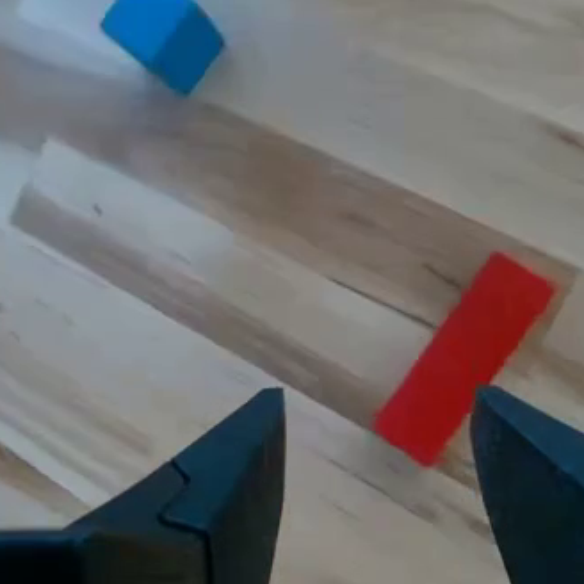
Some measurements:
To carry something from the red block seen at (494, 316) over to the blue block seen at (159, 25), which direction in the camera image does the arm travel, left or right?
left
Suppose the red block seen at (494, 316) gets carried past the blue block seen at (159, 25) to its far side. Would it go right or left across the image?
left
